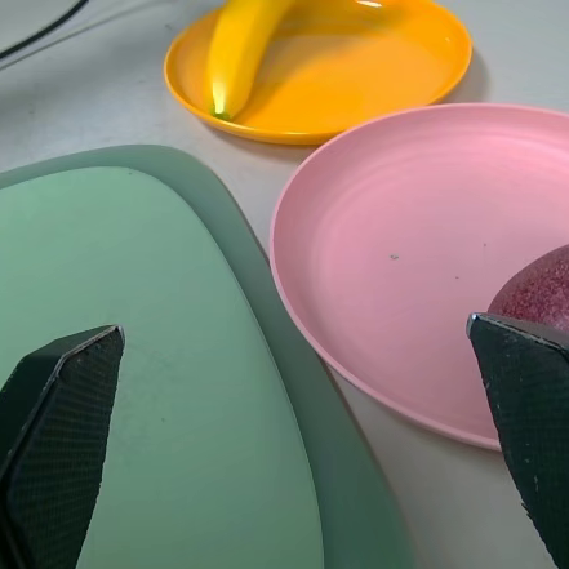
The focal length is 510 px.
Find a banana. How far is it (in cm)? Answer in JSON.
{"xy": [247, 22], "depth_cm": 32.5}
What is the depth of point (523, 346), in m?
0.08
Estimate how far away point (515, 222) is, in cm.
24.2
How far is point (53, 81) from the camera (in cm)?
38.8
